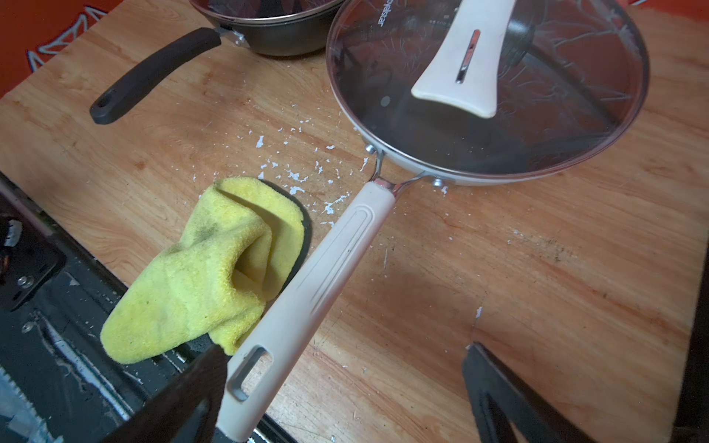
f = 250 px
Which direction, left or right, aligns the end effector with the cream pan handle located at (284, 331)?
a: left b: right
a
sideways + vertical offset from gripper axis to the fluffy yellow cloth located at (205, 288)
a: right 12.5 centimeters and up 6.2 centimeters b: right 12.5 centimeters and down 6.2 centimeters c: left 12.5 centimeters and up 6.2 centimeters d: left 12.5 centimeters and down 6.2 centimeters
d
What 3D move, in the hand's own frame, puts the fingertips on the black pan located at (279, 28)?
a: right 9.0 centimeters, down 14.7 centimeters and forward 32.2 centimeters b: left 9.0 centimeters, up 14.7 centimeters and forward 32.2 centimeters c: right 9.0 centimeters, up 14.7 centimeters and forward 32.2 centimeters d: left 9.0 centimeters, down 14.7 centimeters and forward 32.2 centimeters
b
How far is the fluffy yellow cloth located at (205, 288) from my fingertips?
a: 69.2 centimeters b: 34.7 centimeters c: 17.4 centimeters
c
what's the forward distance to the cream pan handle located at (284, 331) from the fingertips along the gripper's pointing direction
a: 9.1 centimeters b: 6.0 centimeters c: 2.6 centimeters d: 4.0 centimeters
d
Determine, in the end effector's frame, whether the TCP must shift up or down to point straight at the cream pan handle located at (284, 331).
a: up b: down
b
